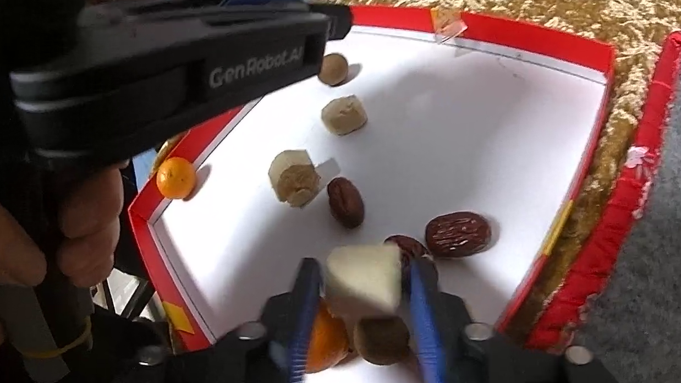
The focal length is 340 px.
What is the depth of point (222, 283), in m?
0.185
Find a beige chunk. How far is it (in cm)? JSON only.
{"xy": [294, 178], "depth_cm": 17.6}
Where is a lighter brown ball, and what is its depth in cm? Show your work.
Location: (334, 68)
Opposite edges: (329, 86), (340, 53)
Size in pixels = sqrt((340 - 329)^2 + (86 - 53)^2) = 35 px
True size ≈ 2.6 cm
Depth = focal length * true size / size in pixels = 340 * 2.6 / 35 = 25.3 cm
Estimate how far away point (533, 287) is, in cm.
11.7
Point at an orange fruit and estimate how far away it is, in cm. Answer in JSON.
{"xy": [326, 340], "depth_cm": 11.8}
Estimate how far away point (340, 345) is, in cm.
12.2
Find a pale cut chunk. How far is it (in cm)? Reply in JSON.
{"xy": [363, 281], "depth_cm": 10.9}
